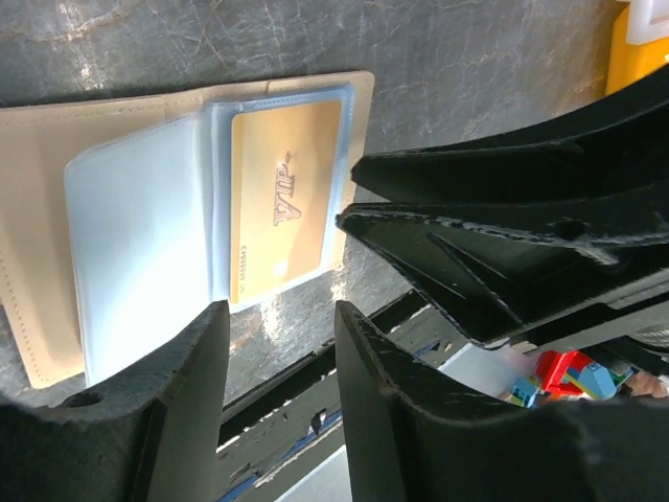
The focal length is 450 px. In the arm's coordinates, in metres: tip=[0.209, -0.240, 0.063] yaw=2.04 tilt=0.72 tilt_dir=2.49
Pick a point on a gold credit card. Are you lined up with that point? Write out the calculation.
Gold credit card: at (284, 138)
Spot straight below the gripper: (202, 242)
Gap right in the picture ≈ 0.037 m
Gap up in the picture ≈ 0.037 m
Picture right, in the arm's axes = (cos(yaw), sin(yaw)) = (cos(2.04), sin(2.04)) = (-0.452, 0.892)
Picture up, in the arm's axes = (-sin(yaw), cos(yaw)) = (-0.892, -0.452)
Move = gap right · picture right + gap up · picture up = 0.037 · (-0.452, 0.892) + 0.037 · (-0.892, -0.452) = (-0.050, 0.016) m
Goal = tip + move = (0.209, -0.240) + (-0.050, 0.016) = (0.159, -0.224) m
Distance to move = √((-0.050)² + 0.016²) = 0.052 m
Lined up (within 0.02 m)? 0.052 ≥ 0.02, so no
